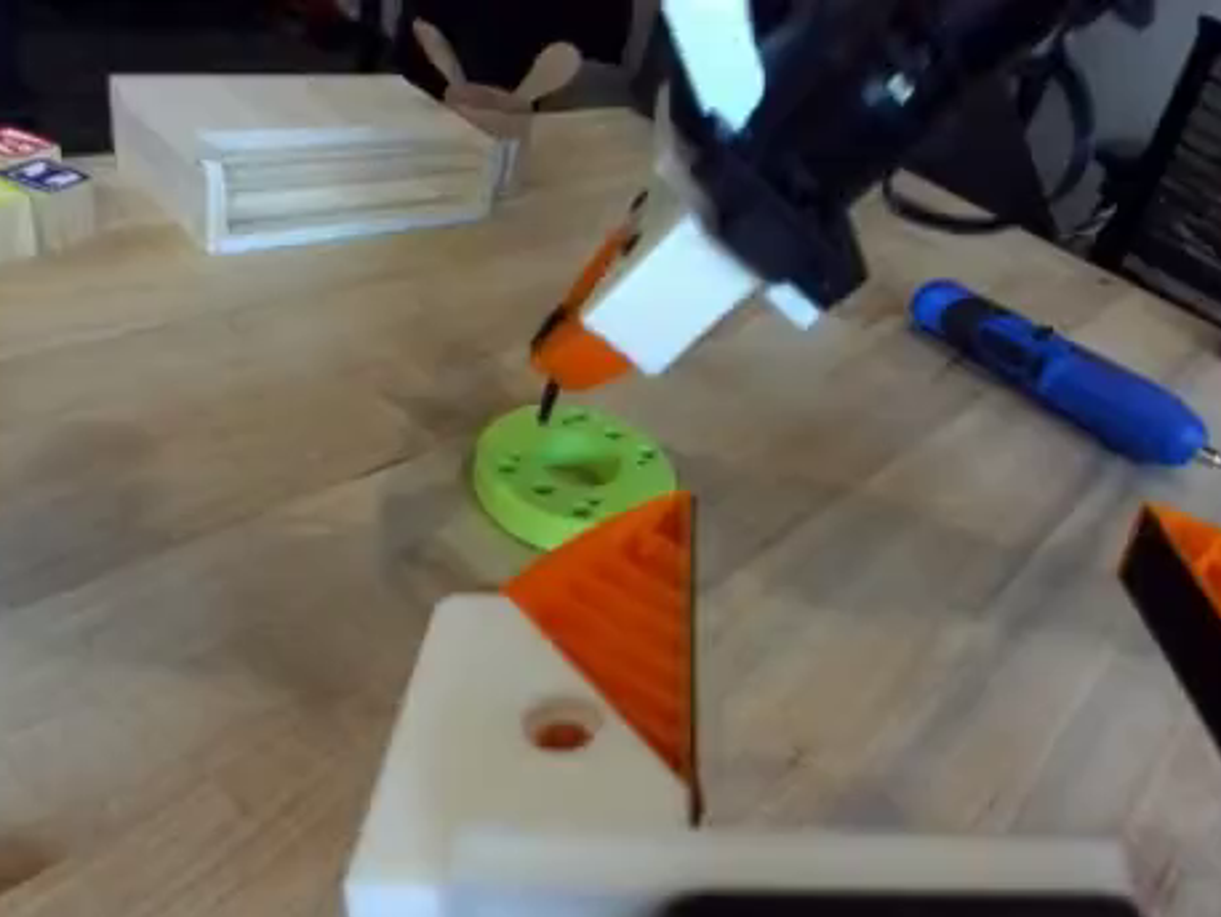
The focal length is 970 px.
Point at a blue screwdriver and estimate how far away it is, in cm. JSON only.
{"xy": [1065, 379], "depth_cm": 62.5}
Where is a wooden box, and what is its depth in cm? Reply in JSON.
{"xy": [307, 147], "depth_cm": 55.9}
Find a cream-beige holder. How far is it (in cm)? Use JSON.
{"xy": [478, 126], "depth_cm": 64.6}
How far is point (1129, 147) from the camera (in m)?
1.810
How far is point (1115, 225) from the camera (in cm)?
178.2
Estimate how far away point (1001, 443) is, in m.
0.595
